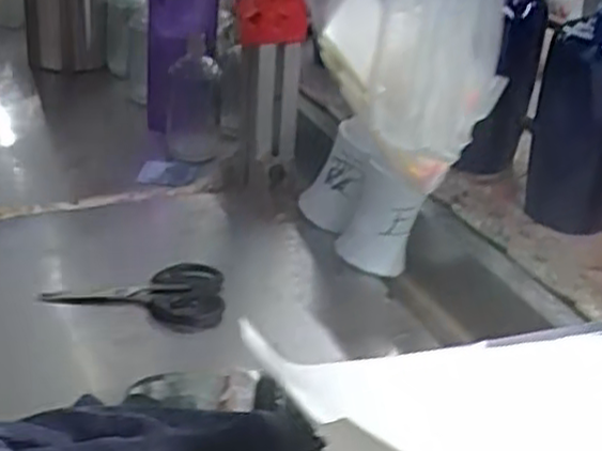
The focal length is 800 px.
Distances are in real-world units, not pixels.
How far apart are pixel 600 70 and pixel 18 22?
28.13 inches

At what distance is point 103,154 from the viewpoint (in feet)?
2.568

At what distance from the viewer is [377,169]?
0.674 m

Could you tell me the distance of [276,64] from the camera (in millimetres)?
679

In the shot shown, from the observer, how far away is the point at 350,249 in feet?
2.178

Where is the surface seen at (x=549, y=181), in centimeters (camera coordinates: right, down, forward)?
(21.5, -3.9, 69.9)

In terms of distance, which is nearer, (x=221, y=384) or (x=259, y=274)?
(x=221, y=384)

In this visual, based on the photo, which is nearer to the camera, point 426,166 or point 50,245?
point 426,166

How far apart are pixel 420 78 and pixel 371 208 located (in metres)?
0.268

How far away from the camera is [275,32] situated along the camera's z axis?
0.733 meters

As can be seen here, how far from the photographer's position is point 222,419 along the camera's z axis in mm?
438

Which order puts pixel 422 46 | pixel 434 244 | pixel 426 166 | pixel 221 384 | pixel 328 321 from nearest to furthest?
pixel 422 46
pixel 426 166
pixel 221 384
pixel 328 321
pixel 434 244

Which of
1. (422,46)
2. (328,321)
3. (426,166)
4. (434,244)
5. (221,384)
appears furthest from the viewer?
(434,244)

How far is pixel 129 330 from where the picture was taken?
576 millimetres

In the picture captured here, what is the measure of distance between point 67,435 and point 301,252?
0.942ft

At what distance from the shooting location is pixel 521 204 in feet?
2.387

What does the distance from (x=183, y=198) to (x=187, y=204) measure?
0.011 m

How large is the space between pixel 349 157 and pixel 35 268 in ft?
0.909

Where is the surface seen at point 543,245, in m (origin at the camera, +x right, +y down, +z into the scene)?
(0.203, 0.017, 0.673)

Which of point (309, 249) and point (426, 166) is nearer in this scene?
point (426, 166)

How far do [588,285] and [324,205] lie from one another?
0.231 m

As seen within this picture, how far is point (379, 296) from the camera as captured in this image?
61.9 centimetres

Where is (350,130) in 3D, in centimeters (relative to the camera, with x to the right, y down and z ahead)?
(4.3, -8.3, 70.3)
